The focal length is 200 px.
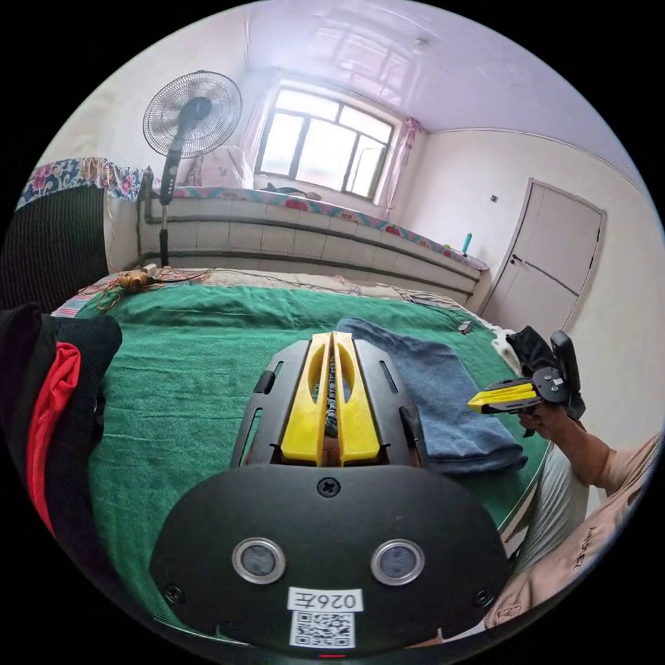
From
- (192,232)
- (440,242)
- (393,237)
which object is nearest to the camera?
(192,232)

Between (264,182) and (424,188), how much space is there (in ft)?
9.23

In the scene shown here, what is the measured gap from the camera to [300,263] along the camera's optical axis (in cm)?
137.6

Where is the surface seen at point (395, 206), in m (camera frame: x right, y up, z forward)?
(1.136, 2.532, 3.178)

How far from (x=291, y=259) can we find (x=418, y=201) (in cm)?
313.7

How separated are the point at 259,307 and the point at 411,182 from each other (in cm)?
417.4

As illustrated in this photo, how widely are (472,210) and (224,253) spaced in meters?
3.21

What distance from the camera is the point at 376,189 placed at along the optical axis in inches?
121.93

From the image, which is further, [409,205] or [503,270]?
[409,205]

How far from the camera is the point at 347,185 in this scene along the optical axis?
2.93m

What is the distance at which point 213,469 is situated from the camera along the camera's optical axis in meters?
0.18

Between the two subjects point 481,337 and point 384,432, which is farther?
point 481,337

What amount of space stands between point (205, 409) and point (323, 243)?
1.37m

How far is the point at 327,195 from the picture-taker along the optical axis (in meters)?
2.85

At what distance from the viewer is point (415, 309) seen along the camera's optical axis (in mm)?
764

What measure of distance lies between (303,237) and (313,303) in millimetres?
943

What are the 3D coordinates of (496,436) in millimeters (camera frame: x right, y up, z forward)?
(304, -188, 267)

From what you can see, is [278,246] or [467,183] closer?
[278,246]

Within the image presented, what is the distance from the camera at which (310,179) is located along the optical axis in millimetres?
2669

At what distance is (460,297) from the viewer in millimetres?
2324

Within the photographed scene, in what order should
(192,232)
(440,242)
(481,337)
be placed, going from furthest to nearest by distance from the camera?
(440,242)
(192,232)
(481,337)

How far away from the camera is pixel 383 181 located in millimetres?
2919

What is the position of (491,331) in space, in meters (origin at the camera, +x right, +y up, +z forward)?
(0.844, 0.035, 0.864)
